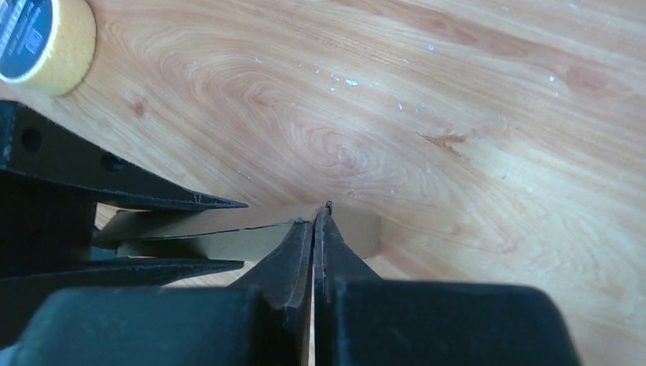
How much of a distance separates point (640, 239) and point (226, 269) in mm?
205

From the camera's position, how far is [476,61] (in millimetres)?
212

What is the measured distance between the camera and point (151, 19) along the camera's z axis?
31.8 centimetres

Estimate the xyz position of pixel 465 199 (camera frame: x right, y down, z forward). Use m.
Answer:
(0.082, 0.009, 0.208)

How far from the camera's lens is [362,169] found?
232mm

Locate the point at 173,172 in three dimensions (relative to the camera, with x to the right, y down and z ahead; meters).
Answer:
(-0.124, -0.009, 0.292)

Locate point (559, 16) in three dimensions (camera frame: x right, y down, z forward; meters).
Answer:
(0.130, -0.091, 0.198)

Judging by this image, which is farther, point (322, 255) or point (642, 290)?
point (642, 290)

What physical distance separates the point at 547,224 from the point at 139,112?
32.0 centimetres

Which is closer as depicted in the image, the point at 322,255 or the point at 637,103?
the point at 322,255

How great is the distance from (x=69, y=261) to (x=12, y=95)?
36.3 cm

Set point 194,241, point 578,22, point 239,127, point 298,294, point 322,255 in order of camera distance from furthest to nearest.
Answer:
point 239,127 > point 578,22 > point 194,241 > point 322,255 > point 298,294

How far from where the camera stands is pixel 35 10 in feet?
1.047

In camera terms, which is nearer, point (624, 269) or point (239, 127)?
point (624, 269)

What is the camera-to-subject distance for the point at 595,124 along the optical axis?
0.188 meters

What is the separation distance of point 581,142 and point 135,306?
0.725 feet

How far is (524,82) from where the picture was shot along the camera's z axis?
0.662 ft

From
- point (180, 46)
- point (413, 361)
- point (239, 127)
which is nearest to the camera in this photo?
point (413, 361)

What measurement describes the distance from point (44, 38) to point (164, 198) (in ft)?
0.906

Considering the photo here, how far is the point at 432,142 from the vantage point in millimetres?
217

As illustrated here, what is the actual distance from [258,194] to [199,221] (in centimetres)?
9.4

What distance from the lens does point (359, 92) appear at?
0.779 ft

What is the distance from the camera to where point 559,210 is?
0.190 metres
